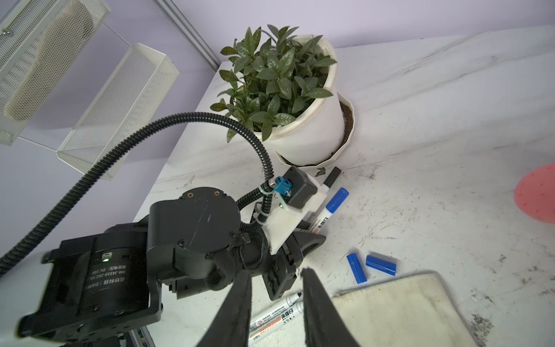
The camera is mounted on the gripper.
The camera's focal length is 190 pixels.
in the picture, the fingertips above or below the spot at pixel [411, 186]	below
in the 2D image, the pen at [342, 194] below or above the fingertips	above
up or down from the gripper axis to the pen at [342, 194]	down
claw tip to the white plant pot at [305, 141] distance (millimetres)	213
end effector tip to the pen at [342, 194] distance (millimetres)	206
